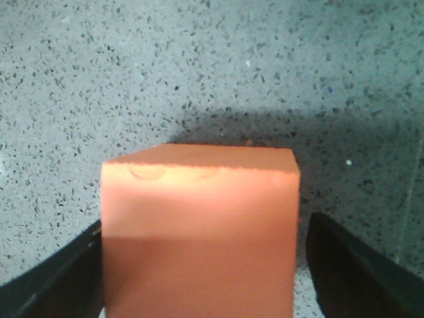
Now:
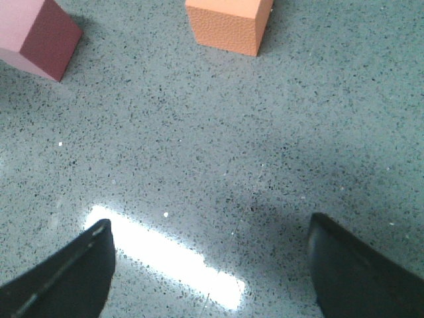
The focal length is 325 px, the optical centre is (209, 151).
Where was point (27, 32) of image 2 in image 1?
out of view
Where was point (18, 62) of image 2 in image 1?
out of view
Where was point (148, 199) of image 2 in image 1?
out of view
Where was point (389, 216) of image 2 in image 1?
out of view
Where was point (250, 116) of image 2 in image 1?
out of view
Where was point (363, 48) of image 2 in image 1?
out of view
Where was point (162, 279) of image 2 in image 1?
out of view
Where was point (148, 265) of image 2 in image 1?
out of view
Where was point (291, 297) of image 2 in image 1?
out of view
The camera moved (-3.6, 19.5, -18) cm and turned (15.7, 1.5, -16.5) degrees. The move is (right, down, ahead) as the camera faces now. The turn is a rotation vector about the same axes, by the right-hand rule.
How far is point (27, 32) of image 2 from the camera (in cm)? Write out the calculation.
Same point in image 1: out of view, so can't triangulate
Estimated depth ≈ 28.0 cm
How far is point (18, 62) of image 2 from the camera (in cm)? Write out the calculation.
Same point in image 1: out of view, so can't triangulate
Estimated depth ≈ 31.2 cm
